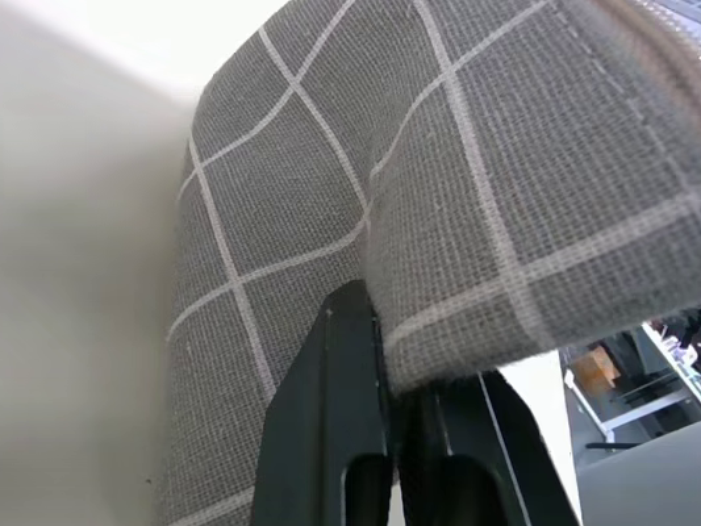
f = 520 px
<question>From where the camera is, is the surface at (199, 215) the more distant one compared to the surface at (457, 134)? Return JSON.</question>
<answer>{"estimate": true}</answer>
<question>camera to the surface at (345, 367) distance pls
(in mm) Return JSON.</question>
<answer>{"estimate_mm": 63}</answer>
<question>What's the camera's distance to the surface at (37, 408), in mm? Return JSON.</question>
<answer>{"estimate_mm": 95}</answer>
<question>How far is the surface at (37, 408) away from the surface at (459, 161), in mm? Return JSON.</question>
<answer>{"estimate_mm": 88}</answer>
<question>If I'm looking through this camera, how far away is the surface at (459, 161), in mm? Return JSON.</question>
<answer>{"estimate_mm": 73}</answer>
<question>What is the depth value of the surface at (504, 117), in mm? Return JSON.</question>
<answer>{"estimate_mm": 72}</answer>
